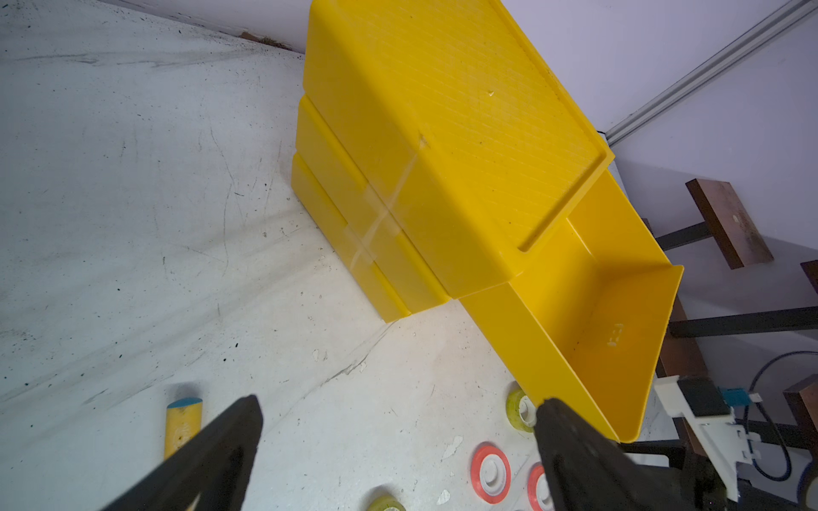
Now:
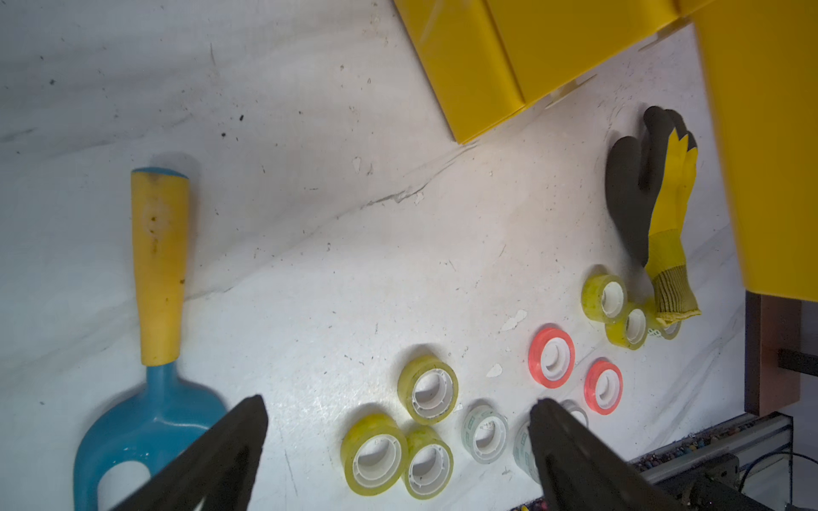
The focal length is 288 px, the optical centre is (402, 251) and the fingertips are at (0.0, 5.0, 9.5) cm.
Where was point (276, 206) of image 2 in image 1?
[260, 401]
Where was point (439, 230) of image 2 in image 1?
[381, 387]
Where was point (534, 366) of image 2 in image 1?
[476, 485]
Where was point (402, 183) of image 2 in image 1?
[349, 359]
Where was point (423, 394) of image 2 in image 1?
out of view
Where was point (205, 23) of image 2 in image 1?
[215, 292]
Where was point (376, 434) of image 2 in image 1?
out of view
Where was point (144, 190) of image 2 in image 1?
[175, 419]
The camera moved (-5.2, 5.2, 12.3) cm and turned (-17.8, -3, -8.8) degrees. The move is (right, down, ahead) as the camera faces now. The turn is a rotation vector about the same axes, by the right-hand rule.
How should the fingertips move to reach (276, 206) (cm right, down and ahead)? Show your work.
In image 1: (260, 401)
Lens distortion: small, but non-square pixels can throw off triangulation
Estimated depth ≈ 19.7 cm
Right of the camera ≈ -8.6 cm
Down from the camera ≈ -2.9 cm
Offset = (right, down, depth) − fingertips = (-8.6, -2.9, 19.7) − (0.0, 5.0, 9.5) = (-8.6, -7.9, 10.2) cm
Between the fingers? no
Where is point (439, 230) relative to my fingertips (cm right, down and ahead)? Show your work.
In image 1: (381, 387)
Lens distortion: small, but non-square pixels can throw off triangulation
Estimated depth ≈ 24.4 cm
Right of the camera = (x − centre x) × depth ÷ focal length = (439 − 402) × 24.4 ÷ 288 = 3.1 cm
Down from the camera = (y − centre y) × depth ÷ focal length = (230 − 251) × 24.4 ÷ 288 = -1.8 cm
Offset = (right, down, depth) − fingertips = (3.1, -1.8, 24.4) − (0.0, 5.0, 9.5) = (3.1, -6.8, 14.9) cm
Between the fingers? no
